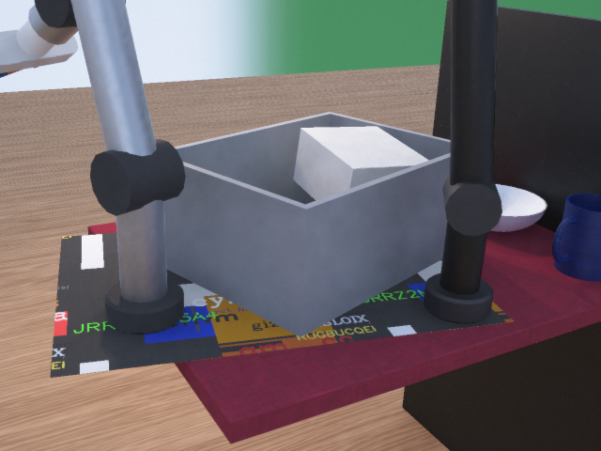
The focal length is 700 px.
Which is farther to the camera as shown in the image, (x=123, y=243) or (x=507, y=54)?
(x=507, y=54)

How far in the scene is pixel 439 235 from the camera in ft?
3.518

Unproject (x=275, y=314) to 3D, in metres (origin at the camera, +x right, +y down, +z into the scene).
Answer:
(-0.032, 0.113, 0.892)

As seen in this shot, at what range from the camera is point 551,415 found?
1.326m

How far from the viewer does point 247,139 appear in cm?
111.5

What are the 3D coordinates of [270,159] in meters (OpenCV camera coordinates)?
(-0.049, -0.110, 1.169)

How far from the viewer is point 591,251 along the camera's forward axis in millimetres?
1032

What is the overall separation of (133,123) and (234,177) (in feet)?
1.097

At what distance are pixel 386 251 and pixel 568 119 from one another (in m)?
0.454

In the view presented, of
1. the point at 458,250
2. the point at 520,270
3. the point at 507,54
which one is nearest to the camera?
the point at 458,250

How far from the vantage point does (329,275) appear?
0.879 m

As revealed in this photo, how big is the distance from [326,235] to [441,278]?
187 mm

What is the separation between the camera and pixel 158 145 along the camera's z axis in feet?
2.725

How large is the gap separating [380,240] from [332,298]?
0.110 m

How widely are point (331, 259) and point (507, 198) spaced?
1.821 feet

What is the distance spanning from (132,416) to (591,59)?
4.159ft

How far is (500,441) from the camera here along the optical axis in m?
1.461

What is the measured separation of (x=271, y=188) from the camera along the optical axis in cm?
119.2

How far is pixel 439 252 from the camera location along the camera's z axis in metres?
1.086

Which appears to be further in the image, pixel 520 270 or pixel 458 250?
pixel 520 270

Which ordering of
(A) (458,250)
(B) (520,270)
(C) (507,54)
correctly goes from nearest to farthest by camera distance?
(A) (458,250)
(B) (520,270)
(C) (507,54)

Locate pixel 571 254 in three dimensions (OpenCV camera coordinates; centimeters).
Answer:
(40.6, 4.3, 105.0)

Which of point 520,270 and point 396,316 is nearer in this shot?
point 396,316
